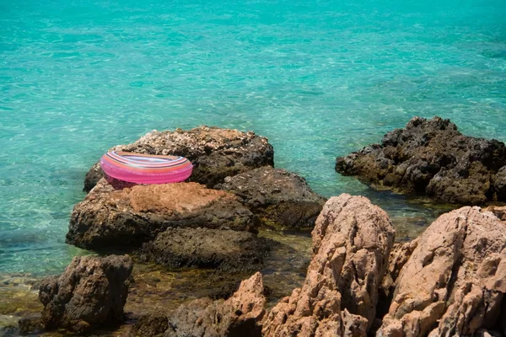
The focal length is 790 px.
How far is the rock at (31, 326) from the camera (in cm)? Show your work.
Edge pixels: (17, 325), (43, 325)
Real size ≈ 23.2 cm
Apparent size = 43 - 17 = 26 px
Depth = focal length × real size / apparent size = 790 × 23.2 / 26 = 704.9 cm
